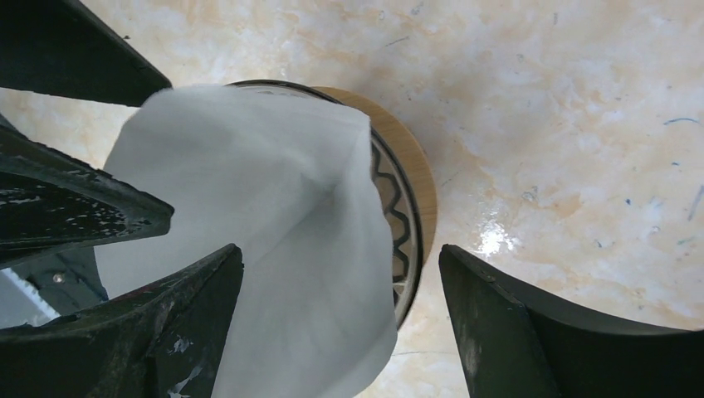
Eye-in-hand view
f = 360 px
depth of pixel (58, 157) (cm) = 8.8
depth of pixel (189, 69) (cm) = 29.7
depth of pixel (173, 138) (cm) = 12.4
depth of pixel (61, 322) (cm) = 7.2
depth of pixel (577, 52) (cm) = 23.5
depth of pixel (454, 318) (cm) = 13.1
